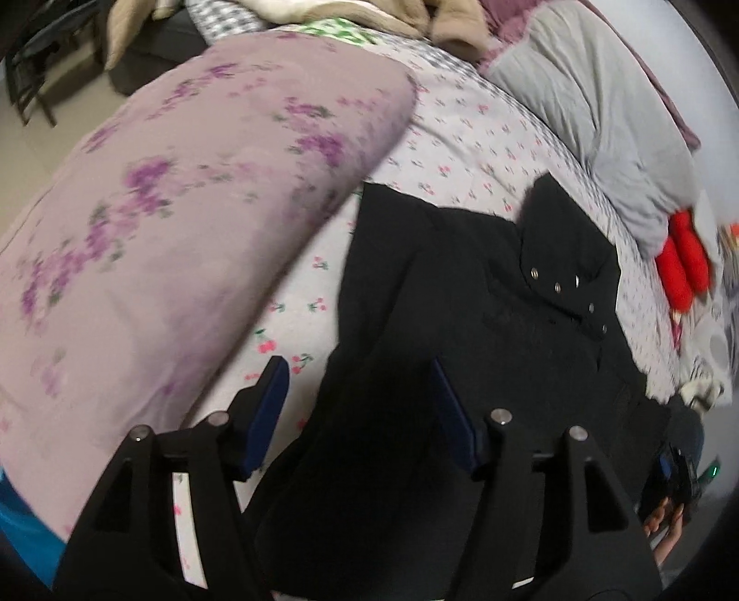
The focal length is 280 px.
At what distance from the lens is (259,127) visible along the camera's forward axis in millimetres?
172

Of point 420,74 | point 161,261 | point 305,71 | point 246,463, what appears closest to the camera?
point 246,463

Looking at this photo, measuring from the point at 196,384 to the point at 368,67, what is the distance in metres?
0.328

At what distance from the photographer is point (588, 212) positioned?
353 mm

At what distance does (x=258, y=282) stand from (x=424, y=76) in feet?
1.159

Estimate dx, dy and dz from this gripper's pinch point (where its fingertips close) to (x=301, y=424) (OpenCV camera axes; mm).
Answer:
(-38, 57, 45)

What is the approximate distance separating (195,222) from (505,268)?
25.0 centimetres

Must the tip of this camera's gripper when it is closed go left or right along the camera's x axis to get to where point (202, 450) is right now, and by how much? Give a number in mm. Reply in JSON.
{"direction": "left", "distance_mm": 42}

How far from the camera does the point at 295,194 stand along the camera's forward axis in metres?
0.173

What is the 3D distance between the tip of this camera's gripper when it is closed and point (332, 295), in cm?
9.0

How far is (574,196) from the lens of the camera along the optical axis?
13.50 inches

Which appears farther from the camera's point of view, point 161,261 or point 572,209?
point 572,209

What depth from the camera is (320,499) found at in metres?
0.111

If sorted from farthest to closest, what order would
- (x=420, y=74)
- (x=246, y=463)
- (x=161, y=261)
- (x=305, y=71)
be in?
(x=420, y=74)
(x=305, y=71)
(x=161, y=261)
(x=246, y=463)

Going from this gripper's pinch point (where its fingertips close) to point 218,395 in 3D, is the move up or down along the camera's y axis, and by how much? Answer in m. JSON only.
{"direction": "down", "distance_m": 0.036}

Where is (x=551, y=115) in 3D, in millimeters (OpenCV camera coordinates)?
(409, -369, 410)

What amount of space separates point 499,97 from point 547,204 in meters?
0.176

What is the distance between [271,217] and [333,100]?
0.131 m

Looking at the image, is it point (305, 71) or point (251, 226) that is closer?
point (251, 226)

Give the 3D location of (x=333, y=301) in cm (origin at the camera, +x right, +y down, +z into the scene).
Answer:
(-1.8, 0.8, 21.2)

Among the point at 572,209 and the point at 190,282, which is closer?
the point at 190,282

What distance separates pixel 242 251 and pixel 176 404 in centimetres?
9.6

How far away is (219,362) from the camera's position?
6.08 inches

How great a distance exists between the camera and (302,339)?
19.6 centimetres

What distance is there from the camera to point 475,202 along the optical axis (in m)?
0.305

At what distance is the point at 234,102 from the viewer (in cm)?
17.8

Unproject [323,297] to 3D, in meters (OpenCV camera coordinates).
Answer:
(-0.026, 0.006, 0.211)
